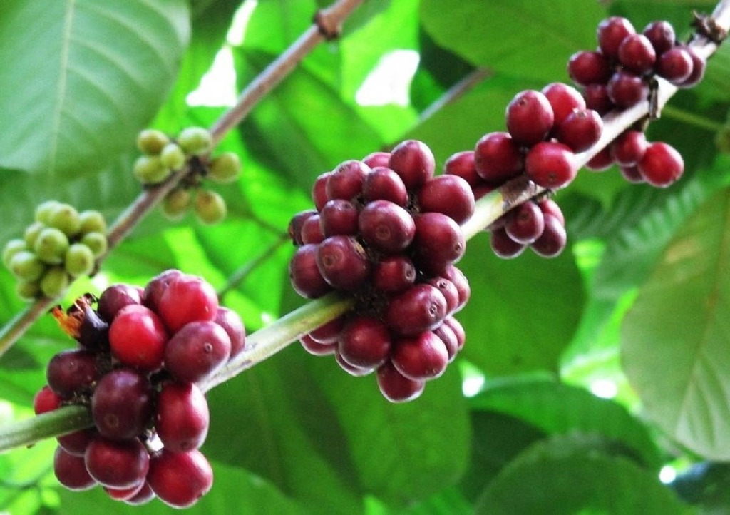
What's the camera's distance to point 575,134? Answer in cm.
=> Roughly 29.6 cm
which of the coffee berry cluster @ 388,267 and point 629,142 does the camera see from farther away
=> Point 629,142
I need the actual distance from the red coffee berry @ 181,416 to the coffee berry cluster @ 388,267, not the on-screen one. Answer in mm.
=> Roughly 53 mm
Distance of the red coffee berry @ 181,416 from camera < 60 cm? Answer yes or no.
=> Yes
